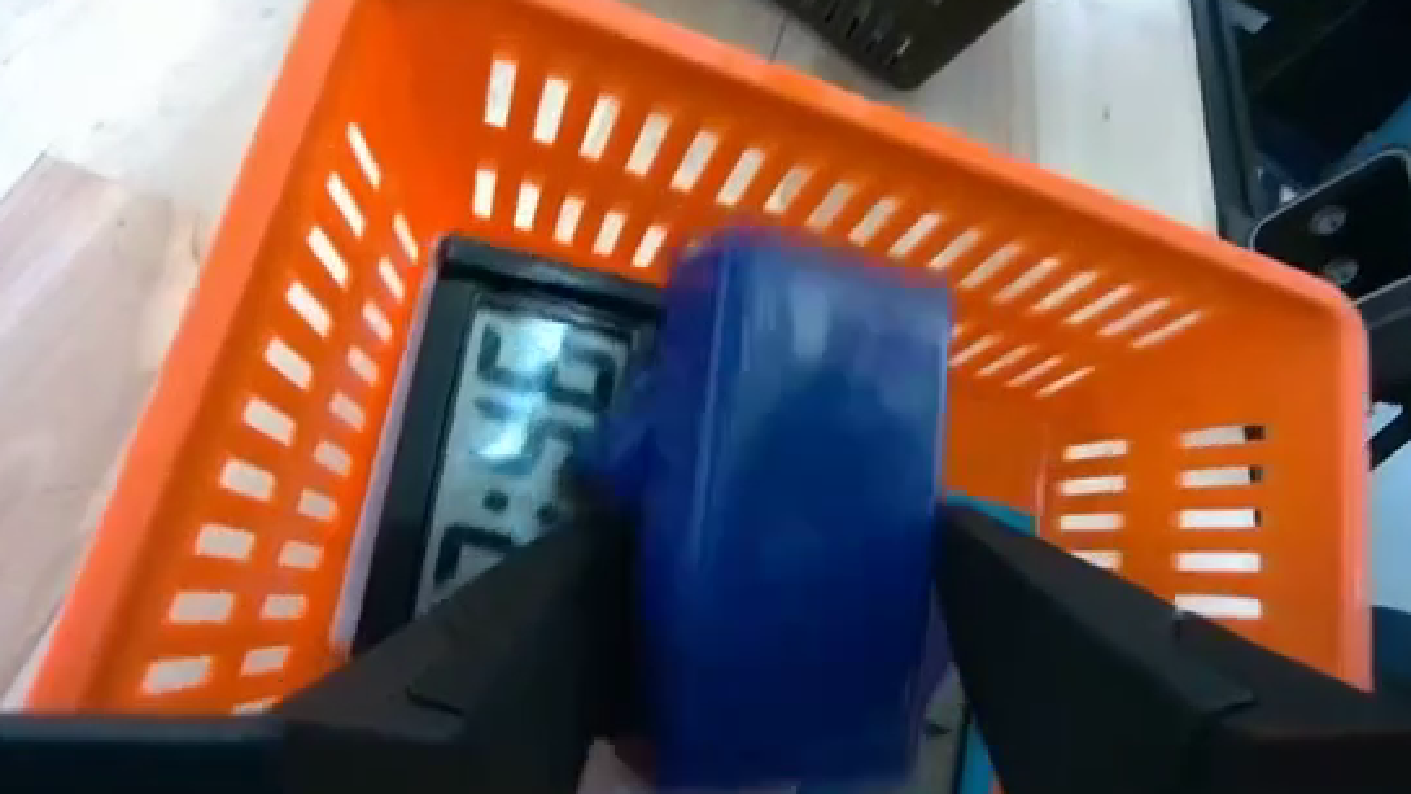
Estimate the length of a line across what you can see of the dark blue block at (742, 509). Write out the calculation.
Actual size ≈ 4.3 cm
Edges: (600, 503), (934, 518)
Size in pixels = √((934 - 600)² + (518 - 503)²) = 334 px
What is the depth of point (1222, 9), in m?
0.333
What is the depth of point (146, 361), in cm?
13.0
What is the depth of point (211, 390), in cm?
8.1
